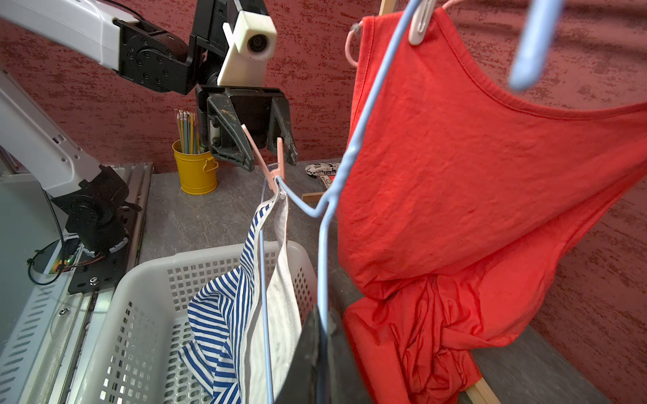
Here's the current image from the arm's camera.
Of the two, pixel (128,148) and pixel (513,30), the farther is pixel (128,148).
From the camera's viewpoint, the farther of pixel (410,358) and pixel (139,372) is pixel (410,358).
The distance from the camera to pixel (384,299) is 0.44 meters.
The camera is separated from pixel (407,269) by 0.36 meters.
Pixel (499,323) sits 0.36 meters from the camera.
